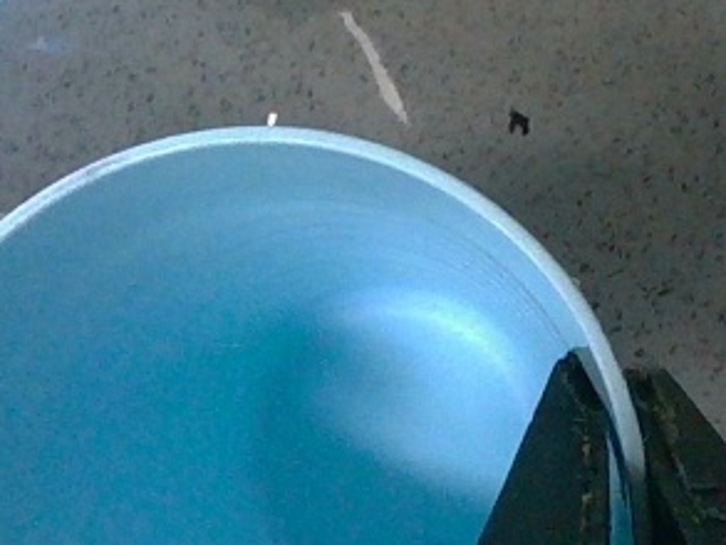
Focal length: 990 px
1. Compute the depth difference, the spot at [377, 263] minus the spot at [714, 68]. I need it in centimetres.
-13.0 cm
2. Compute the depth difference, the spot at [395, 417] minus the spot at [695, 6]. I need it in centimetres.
-12.4 cm
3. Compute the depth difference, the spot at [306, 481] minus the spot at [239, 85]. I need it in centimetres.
-17.9 cm
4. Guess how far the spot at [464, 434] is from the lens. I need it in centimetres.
15.3 cm
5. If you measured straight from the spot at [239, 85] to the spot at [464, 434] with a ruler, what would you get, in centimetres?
21.3 cm
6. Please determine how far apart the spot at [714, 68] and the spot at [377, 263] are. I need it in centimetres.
17.3 cm
